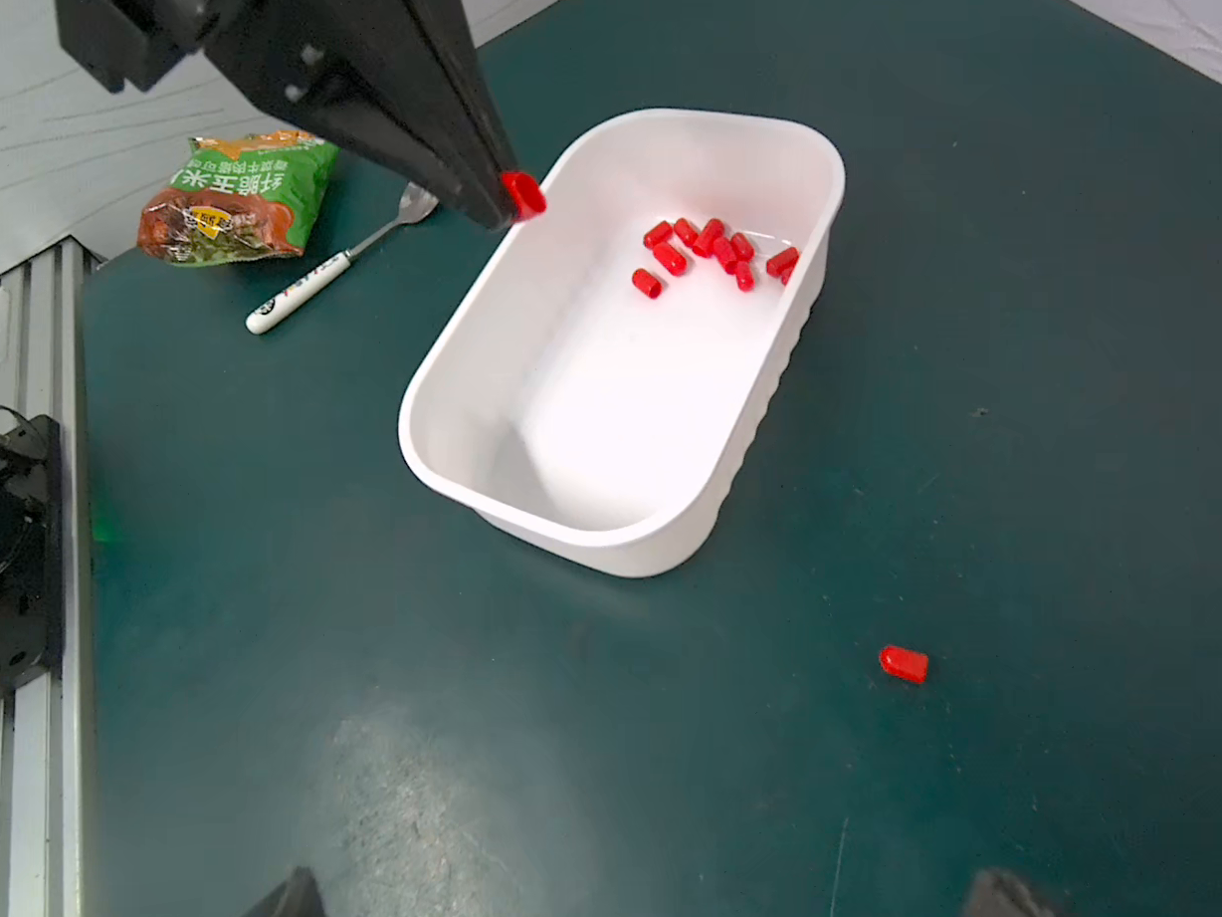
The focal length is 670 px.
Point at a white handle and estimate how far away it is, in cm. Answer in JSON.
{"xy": [290, 299], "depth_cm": 49.0}
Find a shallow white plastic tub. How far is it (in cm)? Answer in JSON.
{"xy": [588, 398], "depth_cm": 40.0}
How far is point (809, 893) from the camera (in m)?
0.267
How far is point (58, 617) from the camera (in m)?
0.408
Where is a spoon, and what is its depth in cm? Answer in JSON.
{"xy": [335, 262], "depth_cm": 50.0}
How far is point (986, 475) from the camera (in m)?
0.330
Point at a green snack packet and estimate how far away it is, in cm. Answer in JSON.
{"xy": [236, 208], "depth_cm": 50.1}
